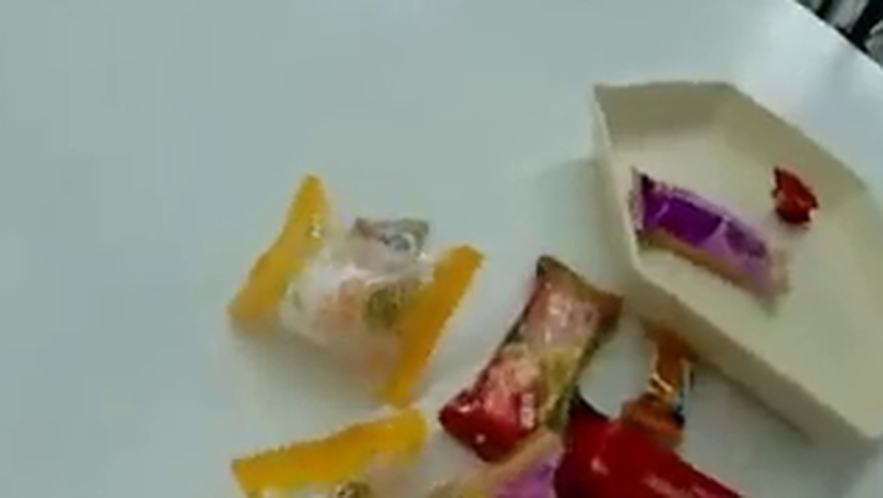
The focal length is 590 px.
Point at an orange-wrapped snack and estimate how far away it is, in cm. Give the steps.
Location: (364, 286)
Edge pixels: (275, 244), (441, 331)
Apparent size = sqrt((441 - 275)^2 + (331 - 244)^2) = 187 px
Actual size: about 5.6 cm
Distance from the camera = focal length * actual size / apparent size = 590 * 5.6 / 187 = 17.7 cm
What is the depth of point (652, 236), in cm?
22.7
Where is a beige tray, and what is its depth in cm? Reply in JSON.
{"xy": [834, 356], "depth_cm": 20.4}
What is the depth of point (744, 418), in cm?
18.7
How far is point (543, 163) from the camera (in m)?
0.261
